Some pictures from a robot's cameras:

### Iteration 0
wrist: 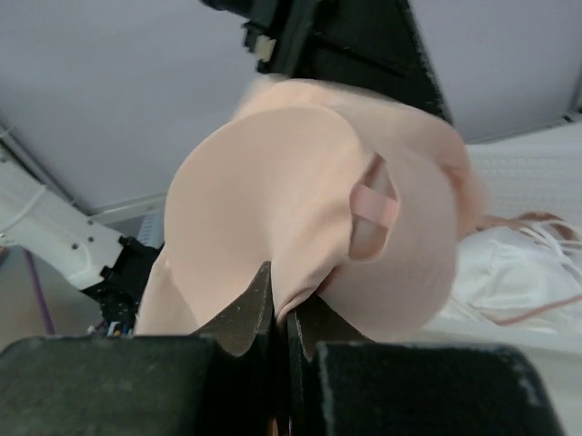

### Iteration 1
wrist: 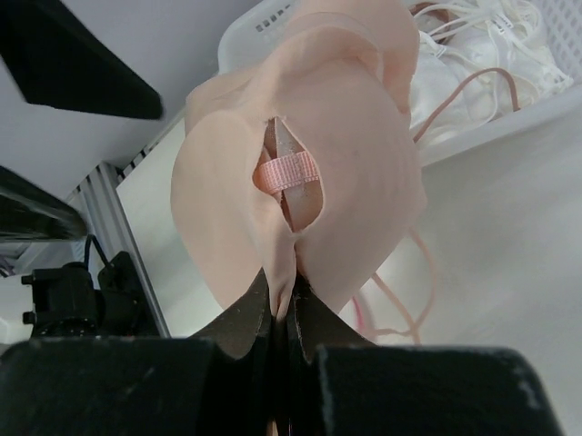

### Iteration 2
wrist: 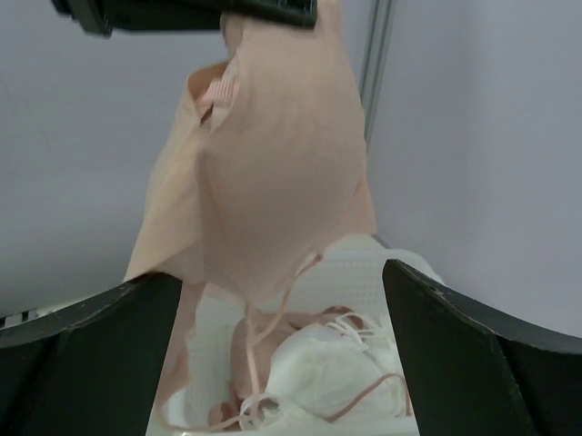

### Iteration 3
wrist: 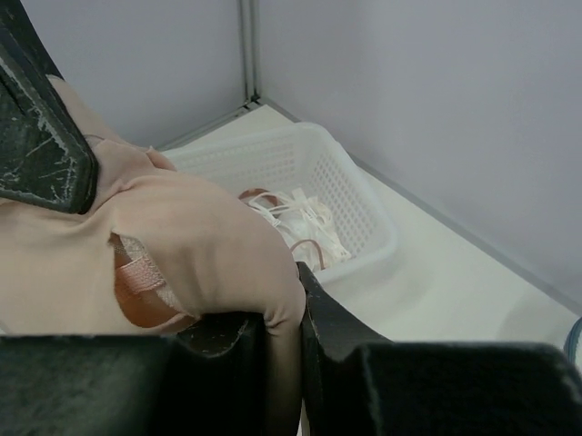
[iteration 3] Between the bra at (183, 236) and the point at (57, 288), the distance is 3.5 centimeters.
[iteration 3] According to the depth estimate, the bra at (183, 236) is 8.5 centimeters from the camera.
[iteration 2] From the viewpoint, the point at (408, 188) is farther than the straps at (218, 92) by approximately 56.6 centimeters.
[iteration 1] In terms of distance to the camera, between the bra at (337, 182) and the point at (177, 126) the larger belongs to the point at (177, 126).
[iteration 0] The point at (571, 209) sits 45.5 centimeters from the camera.
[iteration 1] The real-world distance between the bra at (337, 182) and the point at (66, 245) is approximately 71.2 centimeters.
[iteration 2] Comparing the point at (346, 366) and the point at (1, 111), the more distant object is the point at (1, 111).
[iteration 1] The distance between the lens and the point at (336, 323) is 8.5 centimeters.
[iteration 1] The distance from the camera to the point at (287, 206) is 9.6 centimeters.
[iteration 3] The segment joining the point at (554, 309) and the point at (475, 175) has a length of 21.7 centimeters.
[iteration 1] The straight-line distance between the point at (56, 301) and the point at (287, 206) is 42.2 centimeters.
